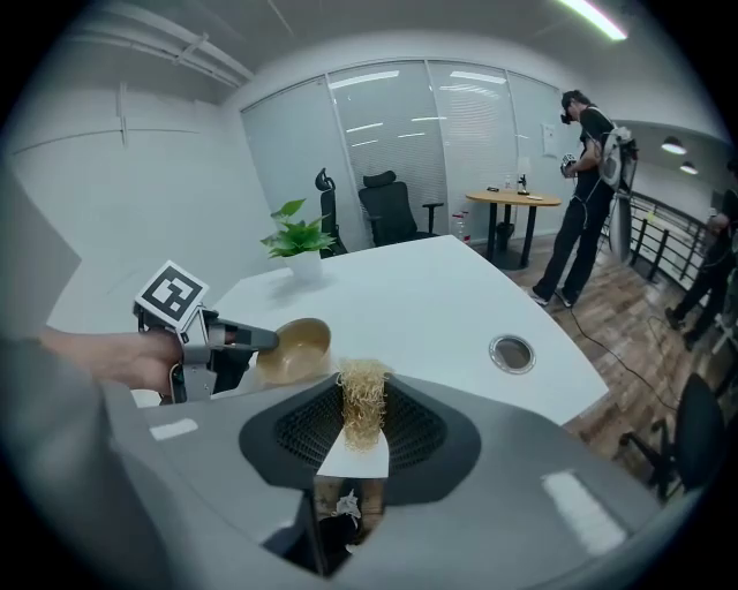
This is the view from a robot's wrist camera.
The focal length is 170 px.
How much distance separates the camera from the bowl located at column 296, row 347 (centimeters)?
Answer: 27.0
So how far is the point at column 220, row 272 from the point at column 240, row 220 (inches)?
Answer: 23.9
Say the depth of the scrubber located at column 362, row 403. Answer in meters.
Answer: 0.085
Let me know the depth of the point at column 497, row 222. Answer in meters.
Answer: 1.767
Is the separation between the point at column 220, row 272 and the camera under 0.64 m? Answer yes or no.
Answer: No.
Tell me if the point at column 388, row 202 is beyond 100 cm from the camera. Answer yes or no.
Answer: Yes.
